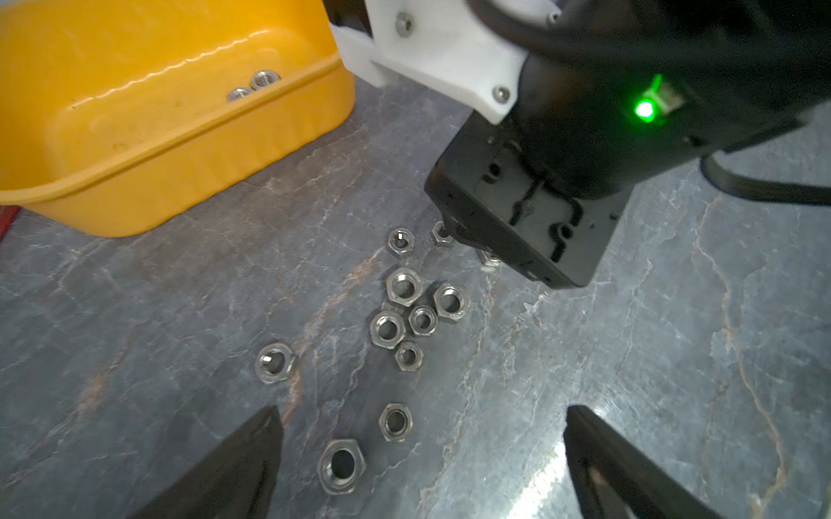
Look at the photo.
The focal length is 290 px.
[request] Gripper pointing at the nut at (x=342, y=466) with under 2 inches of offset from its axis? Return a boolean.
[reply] false
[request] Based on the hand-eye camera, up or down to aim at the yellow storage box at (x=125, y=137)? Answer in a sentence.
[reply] In the camera picture, the vertical way to aim at the yellow storage box at (x=125, y=137) is up.
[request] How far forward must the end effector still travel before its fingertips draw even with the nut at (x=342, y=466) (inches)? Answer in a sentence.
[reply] To be level with the nut at (x=342, y=466), the gripper must still advance 1.4 inches.
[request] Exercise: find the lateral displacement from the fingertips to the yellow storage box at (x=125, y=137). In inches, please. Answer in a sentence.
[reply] The arm's lateral step to align the jaws with the yellow storage box at (x=125, y=137) is 9.3 inches to the left.
